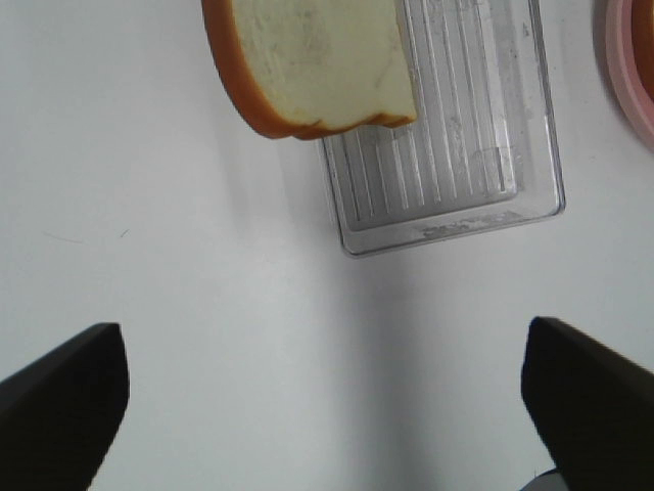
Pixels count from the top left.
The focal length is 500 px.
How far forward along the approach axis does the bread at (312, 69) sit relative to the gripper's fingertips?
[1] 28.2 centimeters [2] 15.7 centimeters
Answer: 2
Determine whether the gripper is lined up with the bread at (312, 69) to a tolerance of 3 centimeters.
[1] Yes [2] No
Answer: 2
